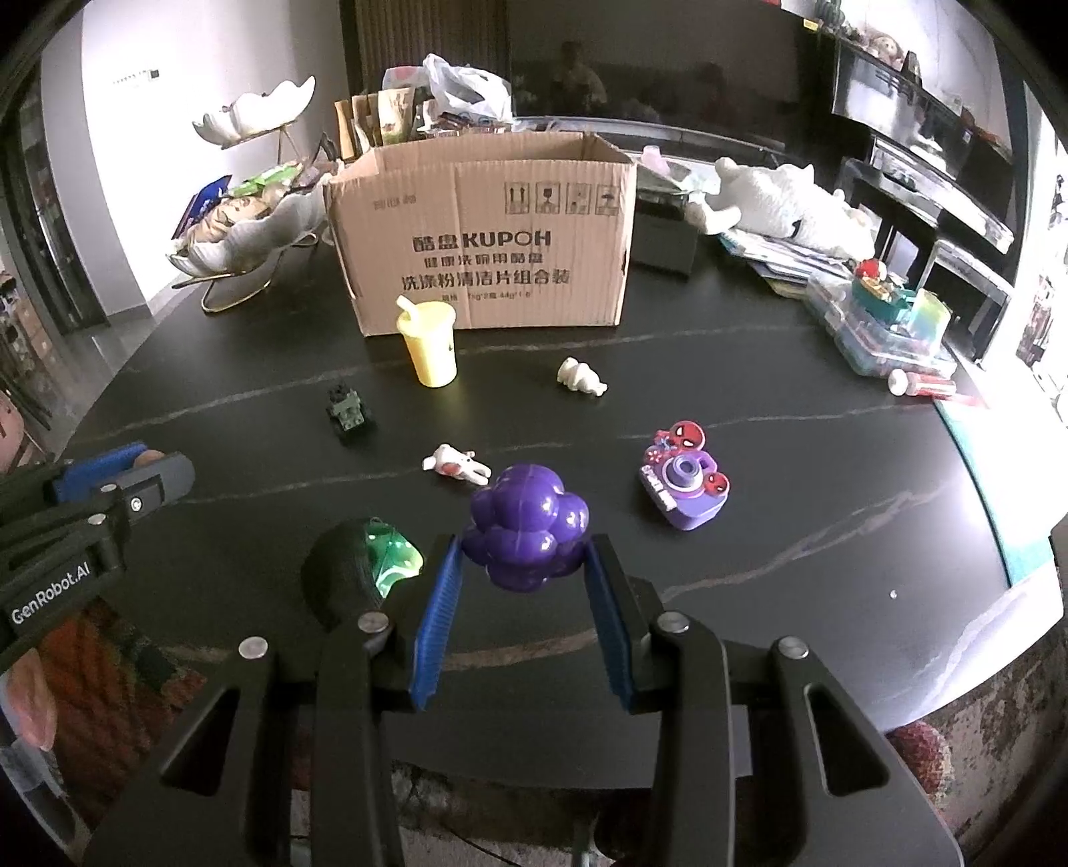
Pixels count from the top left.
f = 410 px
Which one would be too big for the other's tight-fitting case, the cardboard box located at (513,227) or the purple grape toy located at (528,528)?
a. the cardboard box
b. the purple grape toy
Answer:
a. the cardboard box
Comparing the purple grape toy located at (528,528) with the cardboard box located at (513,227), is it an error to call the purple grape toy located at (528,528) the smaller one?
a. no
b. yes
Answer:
a. no
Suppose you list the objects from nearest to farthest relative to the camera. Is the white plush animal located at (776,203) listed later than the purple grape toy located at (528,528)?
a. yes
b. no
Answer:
a. yes
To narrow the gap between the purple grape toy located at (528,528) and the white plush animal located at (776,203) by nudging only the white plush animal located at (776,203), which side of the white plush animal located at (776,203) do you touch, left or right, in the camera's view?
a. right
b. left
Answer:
a. right
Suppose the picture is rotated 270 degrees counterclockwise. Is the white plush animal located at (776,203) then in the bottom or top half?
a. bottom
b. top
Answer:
a. bottom
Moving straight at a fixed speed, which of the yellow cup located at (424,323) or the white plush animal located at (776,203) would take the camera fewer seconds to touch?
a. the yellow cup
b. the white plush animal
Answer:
a. the yellow cup
